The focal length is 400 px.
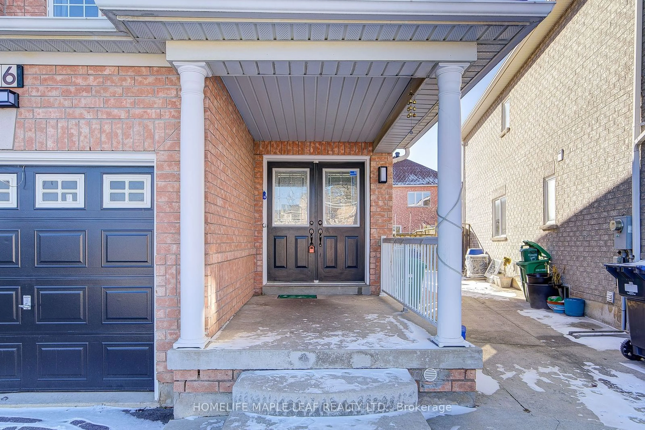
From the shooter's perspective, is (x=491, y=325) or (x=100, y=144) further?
(x=491, y=325)

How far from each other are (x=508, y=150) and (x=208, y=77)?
8331 mm

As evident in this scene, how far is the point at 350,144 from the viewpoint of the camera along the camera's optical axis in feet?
19.5

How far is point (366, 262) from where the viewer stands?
594 centimetres

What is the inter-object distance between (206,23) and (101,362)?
2753 mm

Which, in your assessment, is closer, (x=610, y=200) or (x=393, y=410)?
(x=393, y=410)

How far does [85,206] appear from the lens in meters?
3.34

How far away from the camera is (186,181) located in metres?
2.97

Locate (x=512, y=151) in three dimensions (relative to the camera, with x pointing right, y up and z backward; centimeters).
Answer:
(442, 147, -930)

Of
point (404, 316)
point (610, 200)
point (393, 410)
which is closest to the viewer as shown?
point (393, 410)

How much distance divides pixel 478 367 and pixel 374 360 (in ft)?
2.46

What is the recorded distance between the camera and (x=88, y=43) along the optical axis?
3057mm

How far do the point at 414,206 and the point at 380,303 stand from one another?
20251 millimetres

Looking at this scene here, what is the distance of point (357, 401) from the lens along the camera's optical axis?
8.19ft

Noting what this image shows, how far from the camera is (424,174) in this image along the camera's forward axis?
25.9 metres

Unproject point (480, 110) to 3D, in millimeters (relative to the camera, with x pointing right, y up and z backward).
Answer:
(4628, 3050, -11695)

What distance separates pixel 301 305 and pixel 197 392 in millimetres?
2010

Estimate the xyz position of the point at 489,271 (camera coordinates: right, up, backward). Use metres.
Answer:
(4.38, -1.49, -10.50)

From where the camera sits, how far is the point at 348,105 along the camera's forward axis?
432 cm

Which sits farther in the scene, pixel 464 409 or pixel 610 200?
pixel 610 200

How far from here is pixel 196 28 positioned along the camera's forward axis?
9.16 feet

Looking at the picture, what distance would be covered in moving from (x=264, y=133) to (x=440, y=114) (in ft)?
9.70

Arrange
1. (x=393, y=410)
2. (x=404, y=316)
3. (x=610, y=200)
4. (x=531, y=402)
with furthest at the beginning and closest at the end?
(x=610, y=200) > (x=404, y=316) > (x=531, y=402) > (x=393, y=410)
